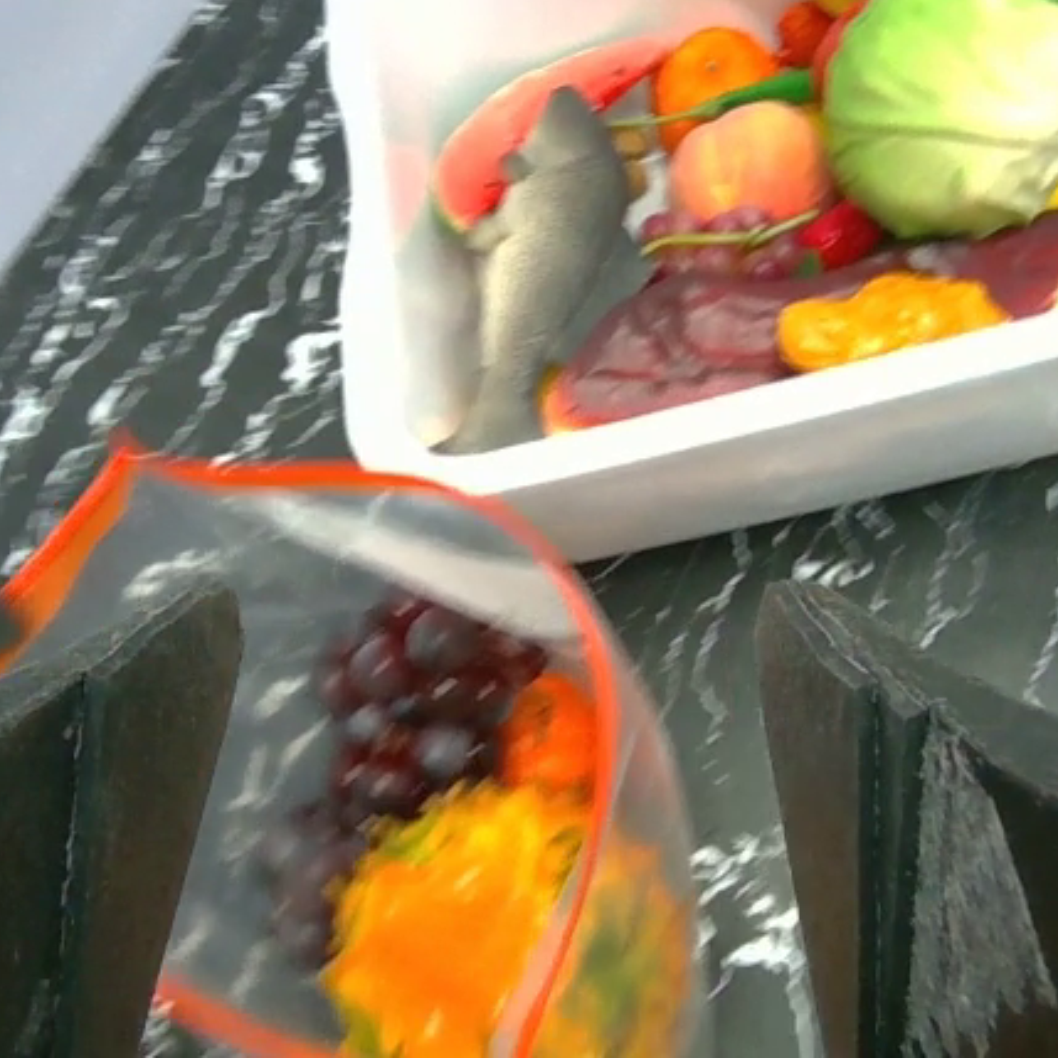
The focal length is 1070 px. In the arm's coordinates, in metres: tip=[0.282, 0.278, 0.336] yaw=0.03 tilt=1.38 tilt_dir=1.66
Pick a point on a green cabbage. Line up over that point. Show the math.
Green cabbage: at (963, 107)
Going straight down, the gripper lands at: (769, 889)
Error right in the image ≈ 0.111 m
Error up in the image ≈ 0.232 m
Image right, in the arm's axes = (cos(yaw), sin(yaw)) = (cos(0.03), sin(0.03)) = (1.000, 0.030)
Image up, in the arm's axes = (-sin(yaw), cos(yaw)) = (-0.030, 1.000)
Move = error right × image right + error up × image up = 0.111 × (1.000, 0.030) + 0.232 × (-0.030, 1.000) = (0.104, 0.235) m
New position = tip + move = (0.282, 0.278) + (0.104, 0.235) = (0.386, 0.513) m
Distance to move = √(0.104² + 0.235²) = 0.257 m
Lined up before the move (within 0.02 m)? 0.257 ≥ 0.02, so no
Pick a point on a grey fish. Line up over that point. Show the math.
Grey fish: at (563, 267)
Going straight down, the gripper lands at: (769, 889)
Error right in the image ≈ -0.049 m
Error up in the image ≈ 0.240 m
Image right, in the arm's axes = (cos(yaw), sin(yaw)) = (cos(0.03), sin(0.03)) = (1.000, 0.030)
Image up, in the arm's axes = (-sin(yaw), cos(yaw)) = (-0.030, 1.000)
Move = error right × image right + error up × image up = -0.049 × (1.000, 0.030) + 0.240 × (-0.030, 1.000) = (-0.056, 0.239) m
New position = tip + move = (0.282, 0.278) + (-0.056, 0.239) = (0.226, 0.517) m
Distance to move = √((-0.056)² + 0.239²) = 0.245 m
Lined up before the move (within 0.02 m)? 0.245 ≥ 0.02, so no
